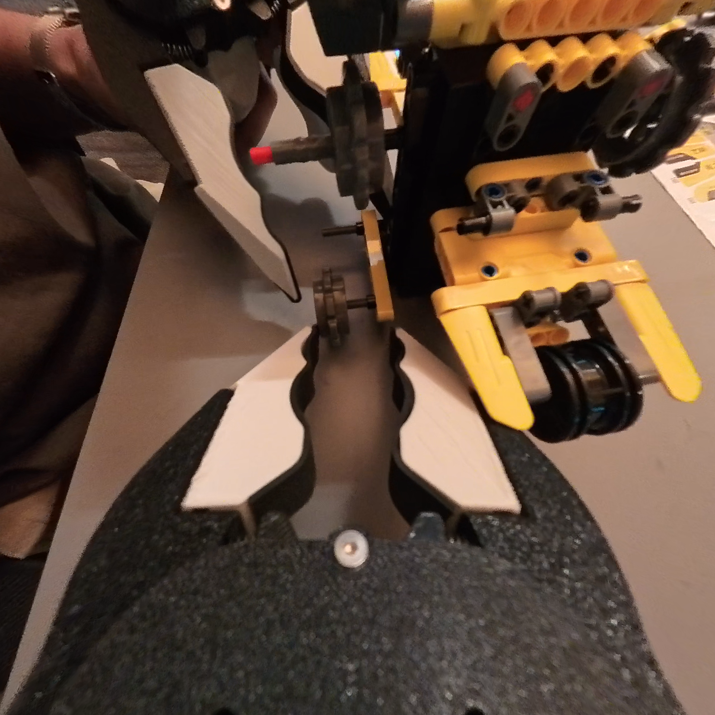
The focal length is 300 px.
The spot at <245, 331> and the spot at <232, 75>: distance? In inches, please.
The distance is about 4.8 inches.
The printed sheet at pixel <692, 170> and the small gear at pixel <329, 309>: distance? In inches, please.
The distance is about 10.8 inches.
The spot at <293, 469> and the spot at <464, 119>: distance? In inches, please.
The distance is about 4.0 inches.
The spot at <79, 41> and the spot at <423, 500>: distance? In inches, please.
The distance is about 9.7 inches.
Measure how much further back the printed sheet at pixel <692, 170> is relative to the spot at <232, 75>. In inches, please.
2.7 inches, approximately.
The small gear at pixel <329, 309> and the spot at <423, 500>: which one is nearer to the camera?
Going with the spot at <423, 500>.
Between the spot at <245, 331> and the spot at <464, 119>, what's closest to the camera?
The spot at <464, 119> is nearer the lens.
